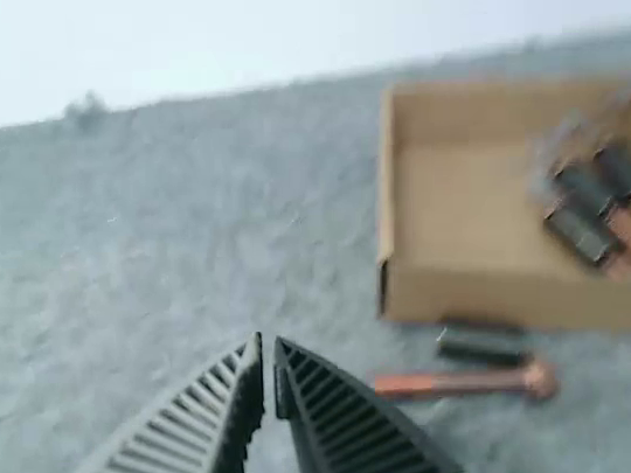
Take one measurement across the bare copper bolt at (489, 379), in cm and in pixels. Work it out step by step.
True size: about 7.1 cm
Edges: (375, 379), (556, 379)
Size in pixels = 556 - 375 = 181 px
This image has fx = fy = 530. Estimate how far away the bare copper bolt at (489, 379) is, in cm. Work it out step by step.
Depth = focal length * true size / size in pixels = 530 * 7.1 / 181 = 20.8 cm
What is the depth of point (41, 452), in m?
0.206
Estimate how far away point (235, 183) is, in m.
0.297
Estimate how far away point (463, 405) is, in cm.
21.3
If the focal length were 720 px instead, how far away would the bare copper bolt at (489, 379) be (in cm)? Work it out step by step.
Depth = focal length * true size / size in pixels = 720 * 7.1 / 181 = 28.2 cm
